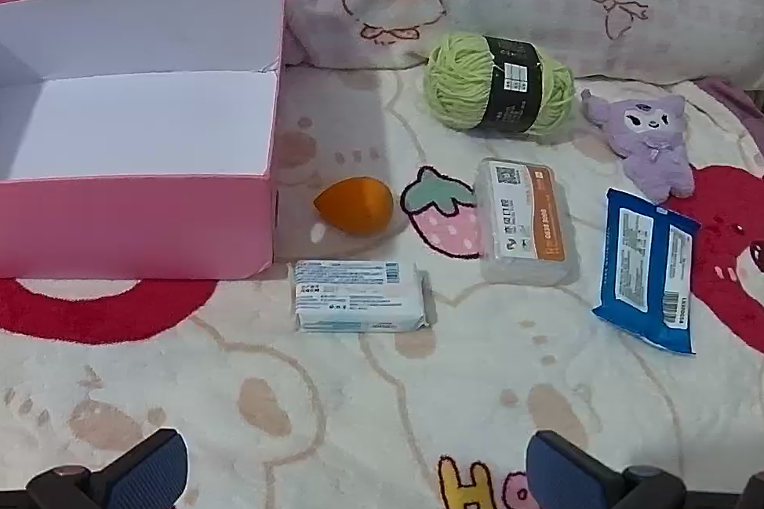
What's the real length of the orange egg-shaped sponge, longest dimension (inches)? Roughly is fine.
I'd guess 2 in.

What is the length of the white soap bar located at (337,296) at its widest or tallest, whichever is longer (inches)? Roughly is fine.
close to 3 in

Not the length, the width: how wide is the white soap bar located at (337,296) (inches)? Roughly is fine.
2 in wide.

How far do you reckon the orange egg-shaped sponge located at (354,204) is from the pink box located at (76,125) (inches)? Roughly is fine.
They're about 9 in apart.

Which one's nearer, the pink box or the bear-print blanket located at (351,466)?
That would be the bear-print blanket.

